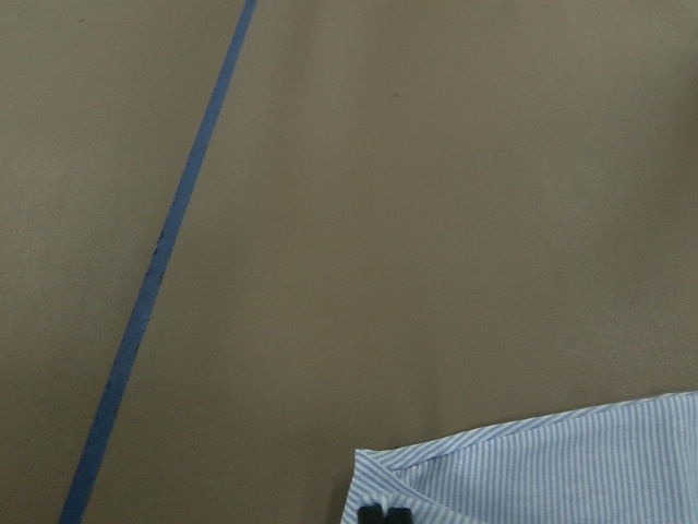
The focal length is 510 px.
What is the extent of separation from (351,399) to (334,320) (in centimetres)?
4.1

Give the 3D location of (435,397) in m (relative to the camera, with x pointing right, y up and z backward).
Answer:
(0.039, -0.060, -0.228)

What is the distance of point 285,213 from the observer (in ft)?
0.95

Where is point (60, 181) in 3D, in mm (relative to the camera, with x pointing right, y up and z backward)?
(-178, 51, -311)

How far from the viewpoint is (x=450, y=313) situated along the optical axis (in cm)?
24.9

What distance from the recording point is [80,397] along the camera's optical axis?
0.787ft

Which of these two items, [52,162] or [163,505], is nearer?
[163,505]

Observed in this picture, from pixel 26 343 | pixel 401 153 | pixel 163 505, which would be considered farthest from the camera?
pixel 401 153

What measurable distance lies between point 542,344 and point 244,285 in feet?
0.49

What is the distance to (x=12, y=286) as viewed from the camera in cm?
27.4

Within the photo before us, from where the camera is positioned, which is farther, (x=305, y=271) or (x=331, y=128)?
(x=331, y=128)

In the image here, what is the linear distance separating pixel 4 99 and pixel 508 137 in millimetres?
344

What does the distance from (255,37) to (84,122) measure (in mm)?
135

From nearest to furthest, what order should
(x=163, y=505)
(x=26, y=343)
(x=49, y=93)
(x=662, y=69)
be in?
(x=163, y=505) < (x=26, y=343) < (x=662, y=69) < (x=49, y=93)

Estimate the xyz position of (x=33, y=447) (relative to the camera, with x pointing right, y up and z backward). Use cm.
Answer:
(-14.4, -8.3, -22.9)

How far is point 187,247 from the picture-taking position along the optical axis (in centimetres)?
28.1

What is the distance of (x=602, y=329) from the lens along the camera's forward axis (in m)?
0.24

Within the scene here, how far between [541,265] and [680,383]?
0.08 meters

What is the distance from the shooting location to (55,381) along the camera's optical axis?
0.24m

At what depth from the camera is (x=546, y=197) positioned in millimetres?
284

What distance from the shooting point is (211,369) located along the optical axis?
0.24 m

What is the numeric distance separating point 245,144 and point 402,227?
117 millimetres

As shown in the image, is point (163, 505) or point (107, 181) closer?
point (163, 505)
